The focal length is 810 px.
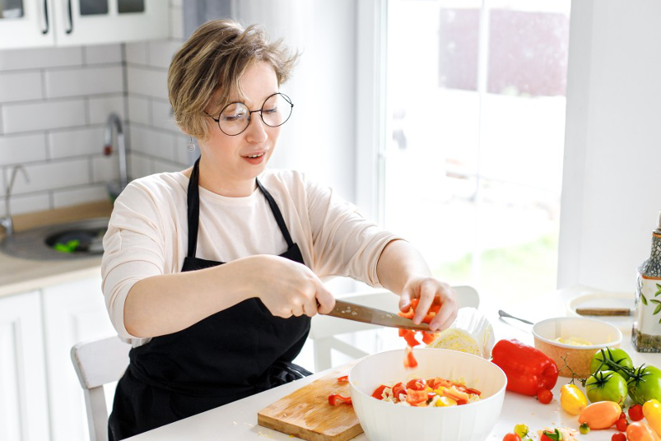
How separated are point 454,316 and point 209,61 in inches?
26.8

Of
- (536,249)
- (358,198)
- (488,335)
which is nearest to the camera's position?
(488,335)

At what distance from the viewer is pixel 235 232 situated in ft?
5.70

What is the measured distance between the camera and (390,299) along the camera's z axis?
1947 mm

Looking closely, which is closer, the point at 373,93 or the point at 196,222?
the point at 196,222

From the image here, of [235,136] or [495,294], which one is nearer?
[235,136]

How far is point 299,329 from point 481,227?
0.84 metres

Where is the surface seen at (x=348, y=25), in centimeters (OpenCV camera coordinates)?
(6, -62, 260)

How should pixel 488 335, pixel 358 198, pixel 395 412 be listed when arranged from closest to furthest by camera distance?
pixel 395 412, pixel 488 335, pixel 358 198

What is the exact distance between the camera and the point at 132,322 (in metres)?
1.41

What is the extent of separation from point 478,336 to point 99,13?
1773 mm

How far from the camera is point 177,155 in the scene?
2.91m

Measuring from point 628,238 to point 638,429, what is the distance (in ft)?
2.69

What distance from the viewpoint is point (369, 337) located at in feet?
9.00

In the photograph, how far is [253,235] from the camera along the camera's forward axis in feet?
5.75

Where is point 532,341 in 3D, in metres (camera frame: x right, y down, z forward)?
(0.42, 0.25, 1.68)

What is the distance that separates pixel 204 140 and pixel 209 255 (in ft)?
0.80

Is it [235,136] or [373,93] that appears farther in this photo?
[373,93]

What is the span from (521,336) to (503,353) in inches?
10.1

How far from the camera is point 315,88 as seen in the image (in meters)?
2.56

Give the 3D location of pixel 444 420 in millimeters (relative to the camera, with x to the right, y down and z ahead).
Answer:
(164, 289, 1163)

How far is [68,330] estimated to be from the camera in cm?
246

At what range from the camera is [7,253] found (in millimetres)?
2560
